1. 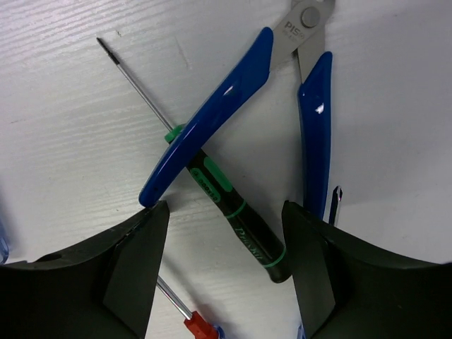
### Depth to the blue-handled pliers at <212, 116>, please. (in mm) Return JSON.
{"estimate_mm": 115}

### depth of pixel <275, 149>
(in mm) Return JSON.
{"estimate_mm": 135}

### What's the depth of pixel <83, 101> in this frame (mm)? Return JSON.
{"estimate_mm": 127}

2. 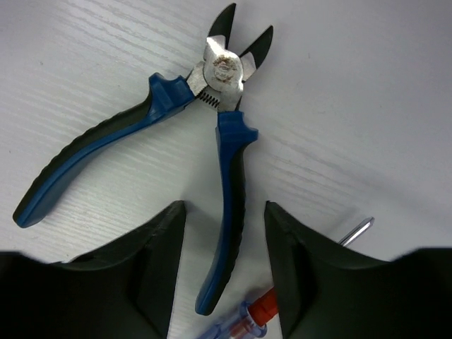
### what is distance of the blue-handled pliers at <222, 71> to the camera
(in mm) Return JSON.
{"estimate_mm": 123}

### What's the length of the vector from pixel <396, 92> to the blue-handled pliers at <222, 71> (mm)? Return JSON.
{"estimate_mm": 91}

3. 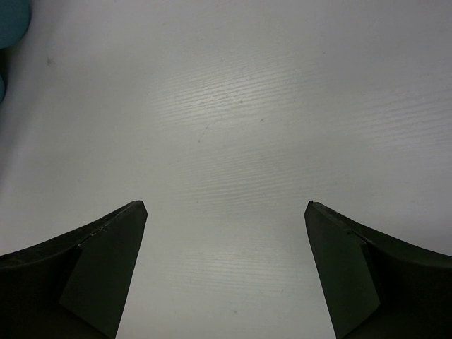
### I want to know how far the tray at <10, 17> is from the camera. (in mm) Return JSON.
{"estimate_mm": 377}

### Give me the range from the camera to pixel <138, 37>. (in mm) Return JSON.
{"estimate_mm": 330}

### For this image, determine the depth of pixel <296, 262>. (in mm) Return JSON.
{"estimate_mm": 274}

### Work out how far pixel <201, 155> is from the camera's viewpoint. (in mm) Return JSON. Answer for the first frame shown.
{"estimate_mm": 130}

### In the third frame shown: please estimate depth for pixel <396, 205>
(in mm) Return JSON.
{"estimate_mm": 234}

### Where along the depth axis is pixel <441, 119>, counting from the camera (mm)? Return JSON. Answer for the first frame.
{"estimate_mm": 128}

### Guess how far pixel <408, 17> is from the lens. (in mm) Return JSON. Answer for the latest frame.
{"estimate_mm": 221}

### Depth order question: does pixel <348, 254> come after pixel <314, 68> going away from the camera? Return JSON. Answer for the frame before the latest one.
{"estimate": false}

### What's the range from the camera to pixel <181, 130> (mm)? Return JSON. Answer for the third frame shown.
{"estimate_mm": 316}

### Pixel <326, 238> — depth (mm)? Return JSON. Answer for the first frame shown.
{"estimate_mm": 90}

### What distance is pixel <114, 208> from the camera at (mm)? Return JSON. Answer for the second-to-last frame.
{"estimate_mm": 150}

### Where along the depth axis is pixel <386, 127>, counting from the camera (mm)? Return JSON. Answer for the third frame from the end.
{"estimate_mm": 130}

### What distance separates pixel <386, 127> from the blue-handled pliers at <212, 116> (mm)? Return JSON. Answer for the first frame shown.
{"estimate_mm": 83}

